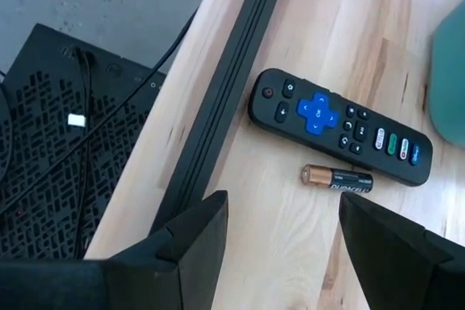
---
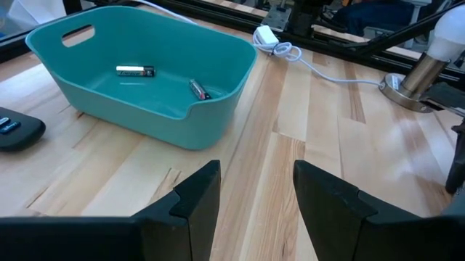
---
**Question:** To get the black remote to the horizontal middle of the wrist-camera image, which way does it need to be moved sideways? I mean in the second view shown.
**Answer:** right

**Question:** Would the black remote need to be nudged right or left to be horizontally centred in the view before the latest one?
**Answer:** left

